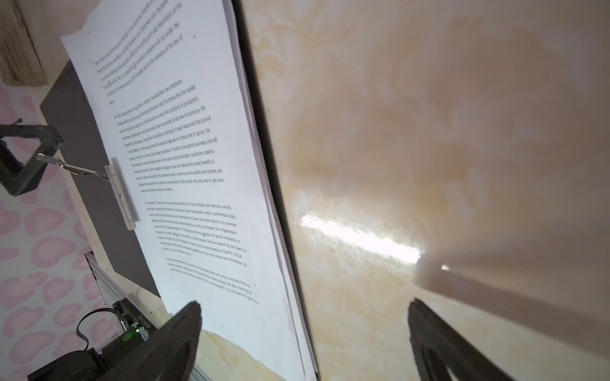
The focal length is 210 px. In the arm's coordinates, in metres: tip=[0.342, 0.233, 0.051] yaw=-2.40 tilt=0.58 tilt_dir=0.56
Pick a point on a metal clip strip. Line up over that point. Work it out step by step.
Metal clip strip: at (120, 197)
Spot straight below the gripper: (337, 261)
Gap right in the picture ≈ -0.261 m
Gap up in the picture ≈ -0.014 m (measured parallel to the ground, though from here the point appears above the landing spot)
Picture right, in the arm's axes = (cos(yaw), sin(yaw)) = (cos(-2.40), sin(-2.40)) = (-0.737, -0.675)
Picture up, in the arm's axes = (-sin(yaw), cos(yaw)) = (0.675, -0.737)
Move = gap right · picture right + gap up · picture up = -0.261 · (-0.737, -0.675) + (-0.014) · (0.675, -0.737) = (0.183, 0.186) m
Goal = tip + move = (0.342, 0.233) + (0.183, 0.186) = (0.525, 0.419) m
Length of the move = √(0.183² + 0.186²) = 0.261 m
Already lined up (within 0.02 m)? 0.261 ≥ 0.02, so no
